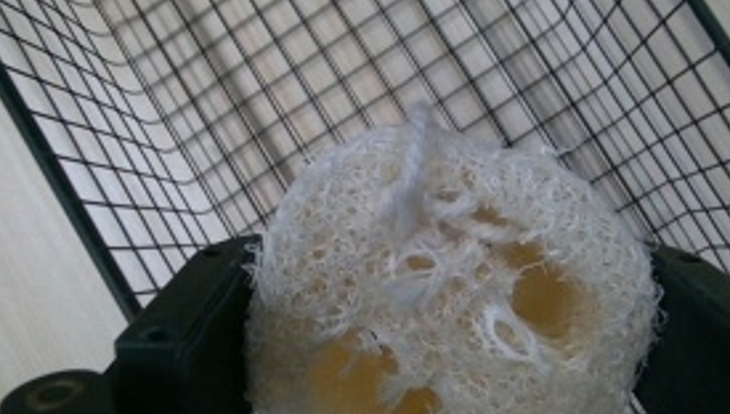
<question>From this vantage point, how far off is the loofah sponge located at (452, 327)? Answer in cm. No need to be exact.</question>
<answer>Around 7 centimetres.</answer>
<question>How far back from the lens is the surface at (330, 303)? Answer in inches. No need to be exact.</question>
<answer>Around 3 inches.</answer>
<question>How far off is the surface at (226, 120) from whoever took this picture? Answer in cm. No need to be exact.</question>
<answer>Around 22 centimetres.</answer>
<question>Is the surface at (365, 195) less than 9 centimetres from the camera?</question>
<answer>Yes.</answer>
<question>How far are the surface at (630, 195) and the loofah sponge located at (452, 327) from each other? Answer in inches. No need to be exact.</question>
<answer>Around 6 inches.</answer>
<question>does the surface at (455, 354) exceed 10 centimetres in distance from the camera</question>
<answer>No.</answer>
